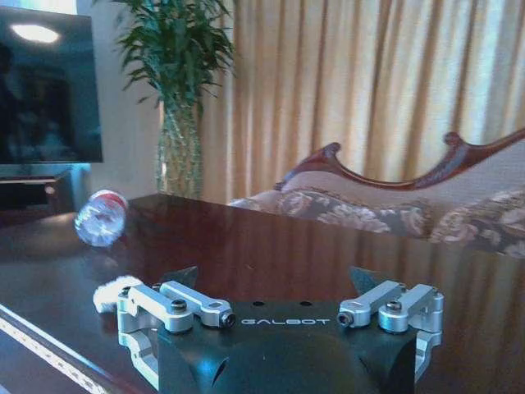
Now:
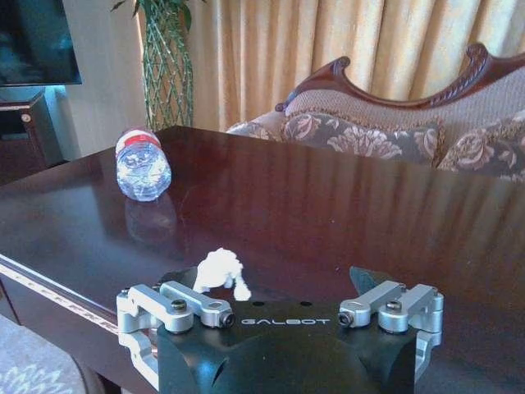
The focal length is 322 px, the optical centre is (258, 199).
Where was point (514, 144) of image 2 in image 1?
[495, 223]
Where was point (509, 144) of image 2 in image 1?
[491, 222]
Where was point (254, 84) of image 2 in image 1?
[260, 166]
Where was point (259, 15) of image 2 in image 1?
[265, 108]
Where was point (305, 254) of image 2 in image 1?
[210, 289]
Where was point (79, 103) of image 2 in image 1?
[101, 179]
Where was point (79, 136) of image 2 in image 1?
hidden
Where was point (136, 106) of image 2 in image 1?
[149, 183]
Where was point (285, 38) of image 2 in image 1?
[287, 128]
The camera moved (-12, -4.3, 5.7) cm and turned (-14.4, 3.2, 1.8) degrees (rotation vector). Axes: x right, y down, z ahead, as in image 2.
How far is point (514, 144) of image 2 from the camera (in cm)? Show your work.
In image 1: (495, 223)
Lens distortion: small
Corrected for the turn = (495, 223) rotated by (14.4, -3.2, -1.8) degrees = (471, 135)
Shift in x = 471 - 514 = -43 px
Pixels from centre = 471 - 258 = 213 px
Depth = (focal length * move right - pixels from centre * move ahead) / shift = (322 * (-12) - 213 * 5.7) / (-43) = (-3864 - 1214.1) / (-43) = -5078.1 / (-43) = 118.1 cm
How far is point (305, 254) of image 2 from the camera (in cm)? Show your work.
In image 1: (210, 289)
Lens distortion: small
Corrected for the turn = (210, 289) rotated by (14.4, -3.2, -1.8) degrees = (195, 208)
Shift in x = 195 - 305 = -110 px
Pixels from centre = 195 - 258 = -63 px
Depth = (focal length * move right - pixels from centre * move ahead) / shift = (322 * (-12) - (-63) * 5.7) / (-110) = (-3864 - (-359.1)) / (-110) = -3504.9 / (-110) = 31.9 cm
